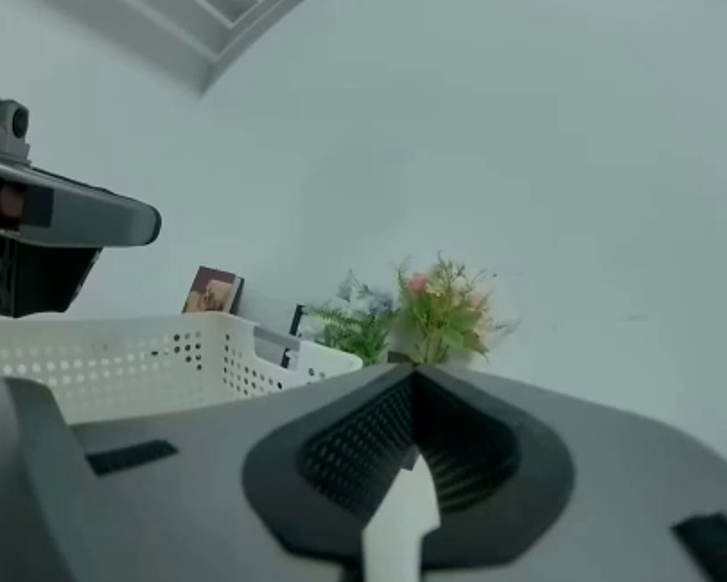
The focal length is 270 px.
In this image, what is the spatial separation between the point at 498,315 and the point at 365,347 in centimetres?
23.7

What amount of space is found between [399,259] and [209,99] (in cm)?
92.4

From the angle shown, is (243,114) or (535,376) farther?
(243,114)

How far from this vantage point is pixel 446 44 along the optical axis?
0.435m

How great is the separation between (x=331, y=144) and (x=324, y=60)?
0.281 m

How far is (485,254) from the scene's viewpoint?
448 millimetres

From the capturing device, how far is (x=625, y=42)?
258mm

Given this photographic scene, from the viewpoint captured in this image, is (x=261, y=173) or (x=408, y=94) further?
(x=261, y=173)

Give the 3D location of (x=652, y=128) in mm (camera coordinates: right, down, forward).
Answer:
(563, -292, 280)

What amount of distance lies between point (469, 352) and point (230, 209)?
0.692 m

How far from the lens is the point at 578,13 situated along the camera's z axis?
0.950 ft

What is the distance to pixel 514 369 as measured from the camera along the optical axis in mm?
440

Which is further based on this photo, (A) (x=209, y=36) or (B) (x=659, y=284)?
(A) (x=209, y=36)

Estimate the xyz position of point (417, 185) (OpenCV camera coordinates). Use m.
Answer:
(0.102, -0.203, 0.490)

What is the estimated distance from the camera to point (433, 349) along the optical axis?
1.326ft

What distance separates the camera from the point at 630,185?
32.2 centimetres

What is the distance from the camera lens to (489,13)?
381 mm

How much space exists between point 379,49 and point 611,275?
729 millimetres

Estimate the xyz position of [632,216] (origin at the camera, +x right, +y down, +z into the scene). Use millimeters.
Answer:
(481, -110, 329)

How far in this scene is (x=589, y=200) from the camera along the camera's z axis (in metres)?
0.360

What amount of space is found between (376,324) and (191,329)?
0.265 meters
